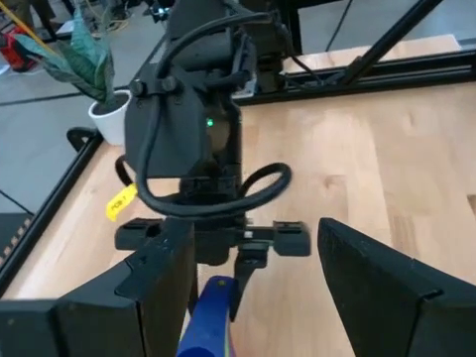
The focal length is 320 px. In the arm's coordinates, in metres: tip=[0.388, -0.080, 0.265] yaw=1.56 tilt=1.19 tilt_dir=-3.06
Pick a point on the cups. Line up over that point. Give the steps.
Cups: pixel (209, 317)
Where the gripper would land: below the image
Error right in the image ≈ -0.074 m
Error up in the image ≈ 0.070 m
Image right, in the arm's axes = (cos(yaw), sin(yaw)) = (cos(1.56), sin(1.56)) = (0.011, 1.000)
Image up, in the arm's axes = (-sin(yaw), cos(yaw)) = (-1.000, 0.011)
Move = error right × image right + error up × image up = -0.074 × (0.011, 1.000) + 0.070 × (-1.000, 0.011) = (-0.071, -0.073) m
Goal = tip + move = (0.388, -0.080) + (-0.071, -0.073) = (0.317, -0.153) m
Length of the move = √((-0.071)² + (-0.073)²) = 0.102 m
Lined up before the move (within 0.02 m)? 0.102 ≥ 0.02, so no
